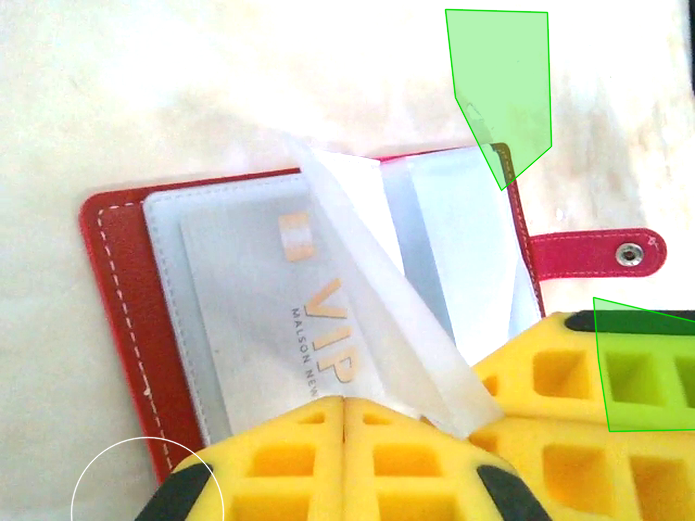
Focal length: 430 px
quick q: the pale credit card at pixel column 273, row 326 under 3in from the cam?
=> No
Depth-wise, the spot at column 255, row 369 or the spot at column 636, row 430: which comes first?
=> The spot at column 636, row 430
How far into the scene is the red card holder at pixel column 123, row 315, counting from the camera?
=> 3.3in
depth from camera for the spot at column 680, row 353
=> 3.1in
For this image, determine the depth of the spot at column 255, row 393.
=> 3.8in
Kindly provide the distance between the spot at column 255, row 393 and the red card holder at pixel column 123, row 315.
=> 1.3in
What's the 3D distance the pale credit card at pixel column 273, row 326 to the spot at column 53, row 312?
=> 1.7in
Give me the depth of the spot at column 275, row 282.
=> 4.0in
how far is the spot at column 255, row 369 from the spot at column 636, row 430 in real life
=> 2.9in
